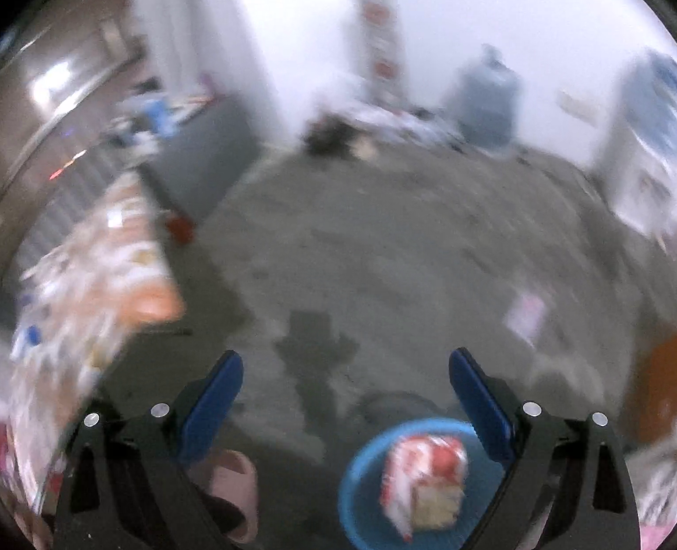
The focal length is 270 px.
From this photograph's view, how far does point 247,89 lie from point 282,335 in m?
1.098

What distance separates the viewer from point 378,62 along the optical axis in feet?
3.036

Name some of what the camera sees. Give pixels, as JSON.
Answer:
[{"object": "blue basin", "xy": [362, 471]}, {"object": "orange-patterned cloth", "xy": [101, 272]}, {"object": "pink slipper", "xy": [238, 488]}, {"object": "red-and-white snack wrapper", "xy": [424, 479]}]

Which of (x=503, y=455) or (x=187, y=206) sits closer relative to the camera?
(x=503, y=455)

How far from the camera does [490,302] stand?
1.847 feet

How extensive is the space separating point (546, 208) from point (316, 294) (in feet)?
2.561

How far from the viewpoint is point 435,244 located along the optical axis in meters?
0.693

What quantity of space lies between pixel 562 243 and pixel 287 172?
3.431 feet

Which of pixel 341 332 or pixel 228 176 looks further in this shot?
pixel 228 176

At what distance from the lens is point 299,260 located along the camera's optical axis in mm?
767

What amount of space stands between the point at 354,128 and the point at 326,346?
0.905 metres

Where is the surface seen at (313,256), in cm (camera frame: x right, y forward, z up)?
(-6.9, 76.4, 5.3)

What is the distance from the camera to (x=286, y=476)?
1.467 feet

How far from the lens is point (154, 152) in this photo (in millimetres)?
786

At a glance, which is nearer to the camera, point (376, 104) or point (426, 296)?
point (426, 296)

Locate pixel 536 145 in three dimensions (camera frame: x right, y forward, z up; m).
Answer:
(0.863, 0.864, 0.587)

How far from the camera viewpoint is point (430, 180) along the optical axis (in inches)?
33.42

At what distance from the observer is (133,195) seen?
1.404 ft
